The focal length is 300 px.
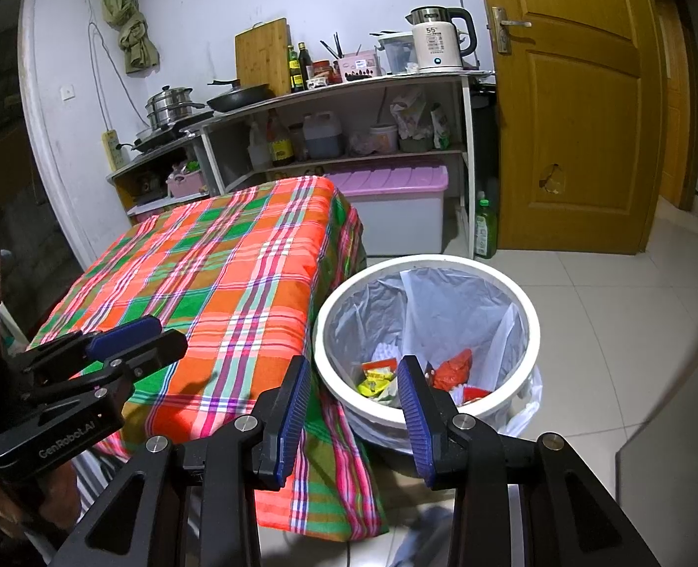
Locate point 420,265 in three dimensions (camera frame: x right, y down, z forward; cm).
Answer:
(9.6, -2.4, 39.9)

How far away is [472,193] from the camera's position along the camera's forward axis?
0.951m

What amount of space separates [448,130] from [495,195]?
339 mm

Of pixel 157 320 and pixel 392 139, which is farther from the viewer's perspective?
pixel 392 139

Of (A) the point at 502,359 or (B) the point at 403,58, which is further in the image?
(B) the point at 403,58

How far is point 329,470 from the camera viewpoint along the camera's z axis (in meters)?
0.214

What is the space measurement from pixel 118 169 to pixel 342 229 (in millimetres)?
1473

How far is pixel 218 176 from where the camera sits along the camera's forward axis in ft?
3.764

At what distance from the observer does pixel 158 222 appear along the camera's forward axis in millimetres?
649

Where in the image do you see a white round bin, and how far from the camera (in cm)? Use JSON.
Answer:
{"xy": [531, 323], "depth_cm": 26.8}

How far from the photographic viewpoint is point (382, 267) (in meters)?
0.398

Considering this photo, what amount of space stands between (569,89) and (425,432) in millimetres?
1217

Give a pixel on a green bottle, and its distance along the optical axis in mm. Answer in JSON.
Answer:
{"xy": [484, 229], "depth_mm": 1064}

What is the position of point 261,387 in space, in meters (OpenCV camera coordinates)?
(-0.068, 0.081, 0.221)

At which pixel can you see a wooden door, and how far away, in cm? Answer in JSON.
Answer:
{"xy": [575, 105], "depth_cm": 71.7}

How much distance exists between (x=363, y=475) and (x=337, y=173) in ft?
4.078

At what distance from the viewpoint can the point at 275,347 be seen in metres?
0.253

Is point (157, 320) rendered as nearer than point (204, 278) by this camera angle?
Yes

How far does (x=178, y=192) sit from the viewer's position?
3.919 ft

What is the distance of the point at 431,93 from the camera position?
1.071 metres

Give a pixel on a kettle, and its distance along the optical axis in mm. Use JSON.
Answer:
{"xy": [437, 39], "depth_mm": 661}
